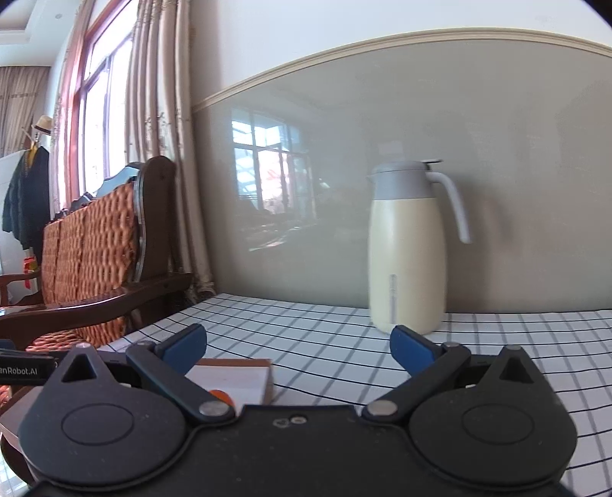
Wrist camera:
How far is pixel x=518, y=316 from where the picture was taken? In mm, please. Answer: 403
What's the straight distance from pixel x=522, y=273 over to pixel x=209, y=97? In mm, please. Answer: 888
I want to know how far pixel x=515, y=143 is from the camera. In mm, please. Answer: 387
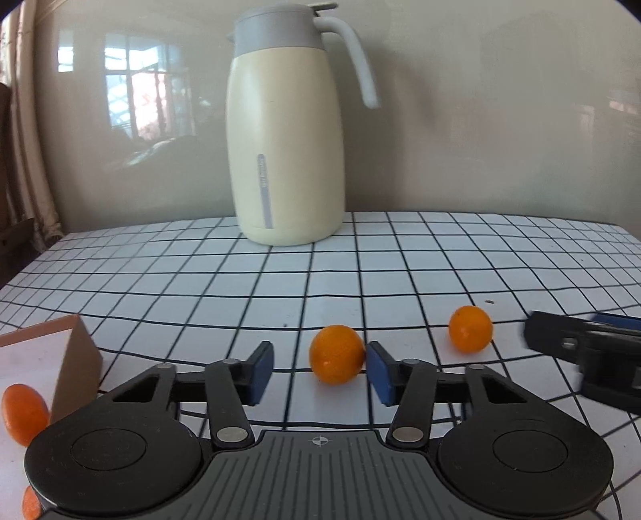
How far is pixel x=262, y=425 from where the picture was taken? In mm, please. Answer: 150
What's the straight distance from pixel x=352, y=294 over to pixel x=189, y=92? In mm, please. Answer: 392
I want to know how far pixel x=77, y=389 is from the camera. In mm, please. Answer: 130
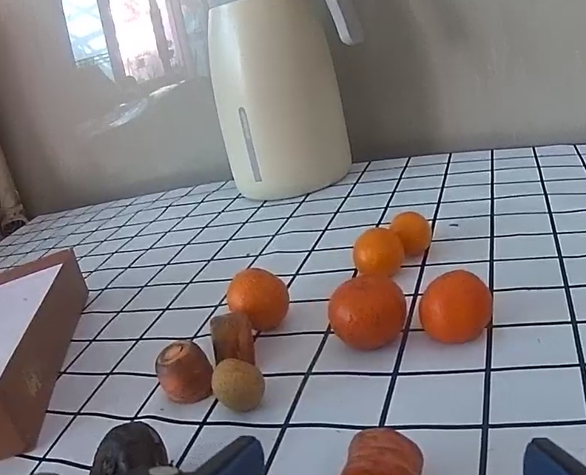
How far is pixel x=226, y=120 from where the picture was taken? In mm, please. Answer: 583
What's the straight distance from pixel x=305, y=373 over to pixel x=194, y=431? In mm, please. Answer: 68
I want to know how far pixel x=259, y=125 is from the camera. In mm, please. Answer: 559
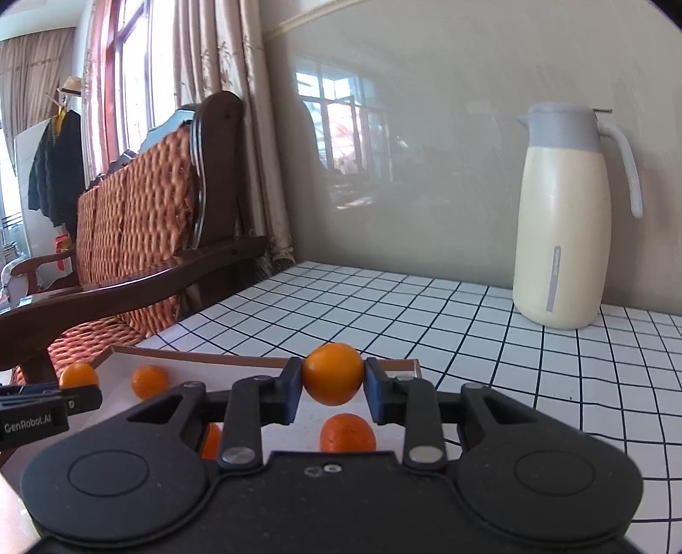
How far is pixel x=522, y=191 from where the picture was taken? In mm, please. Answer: 335
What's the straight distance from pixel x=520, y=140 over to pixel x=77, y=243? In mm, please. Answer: 2084
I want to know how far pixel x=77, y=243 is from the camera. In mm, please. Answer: 1416
